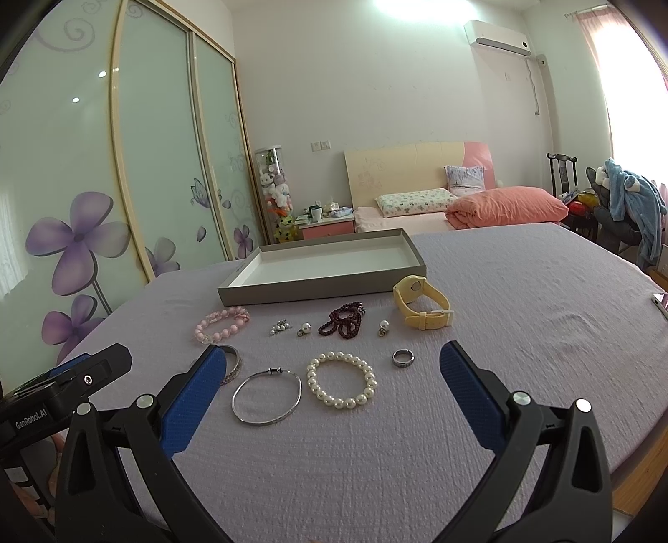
The nightstand seen at (x=330, y=228) appears at a camera distance of 2.14 m.
Of the yellow watch seen at (x=422, y=303) and the spot at (x=360, y=54), nearest the camera position is the yellow watch seen at (x=422, y=303).
Out of the spot at (x=506, y=91) and the pink duvet seen at (x=507, y=207), closest to the camera is the pink duvet seen at (x=507, y=207).
The straight-line distance between the yellow watch seen at (x=422, y=303) and the pink duvet seen at (x=507, y=207) is 1.21 m.
The straight-line distance between the nightstand seen at (x=330, y=228) and the spot at (x=506, y=91) is 2.52 m.
The distance between the lens and the spot at (x=226, y=115) is 1.75 m.
Of the spot at (x=426, y=379) and the spot at (x=367, y=177), the camera is farther from the spot at (x=367, y=177).
A straight line from the spot at (x=226, y=115) to the spot at (x=360, y=54) would be 1.40 m long.
